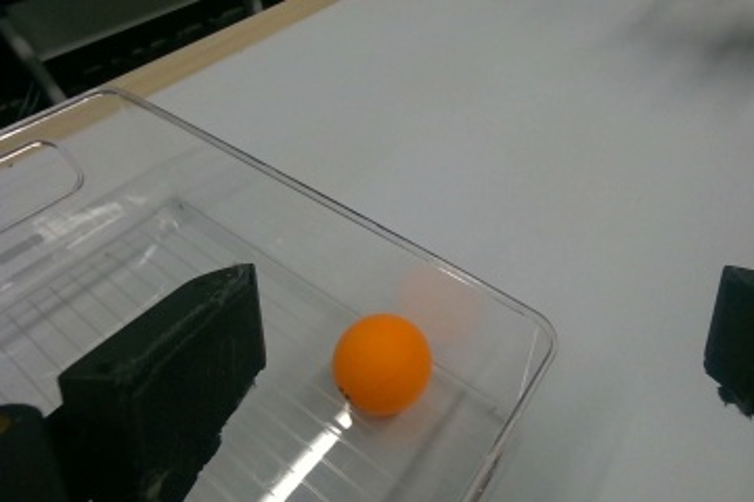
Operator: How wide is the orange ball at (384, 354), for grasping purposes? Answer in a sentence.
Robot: Side to side, the width of the orange ball at (384, 354) is about 3.8 cm.
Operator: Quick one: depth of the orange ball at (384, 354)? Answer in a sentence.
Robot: From the viewpoint of this photo, the orange ball at (384, 354) is 17.2 cm away.
